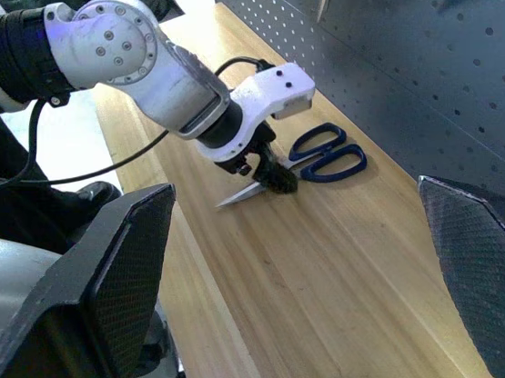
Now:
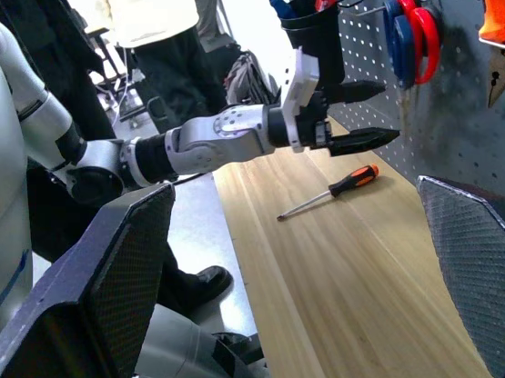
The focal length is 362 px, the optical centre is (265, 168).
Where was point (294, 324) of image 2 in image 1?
[191, 252]
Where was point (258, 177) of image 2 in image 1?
hidden
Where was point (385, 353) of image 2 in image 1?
[292, 276]
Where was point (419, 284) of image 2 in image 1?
[326, 200]
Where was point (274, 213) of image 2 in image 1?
hidden
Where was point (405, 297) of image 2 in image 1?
[312, 215]
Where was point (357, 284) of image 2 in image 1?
[261, 203]
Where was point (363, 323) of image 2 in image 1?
[269, 245]
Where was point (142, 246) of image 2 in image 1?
on the gripper
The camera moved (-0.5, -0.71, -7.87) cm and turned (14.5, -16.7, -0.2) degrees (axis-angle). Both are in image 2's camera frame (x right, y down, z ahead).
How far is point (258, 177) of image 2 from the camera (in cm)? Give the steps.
Match in image 1: hidden, so can't triangulate
Estimated depth ≈ 68.5 cm
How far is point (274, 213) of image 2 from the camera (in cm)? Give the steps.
Match in image 1: hidden, so can't triangulate
Estimated depth ≈ 58.1 cm
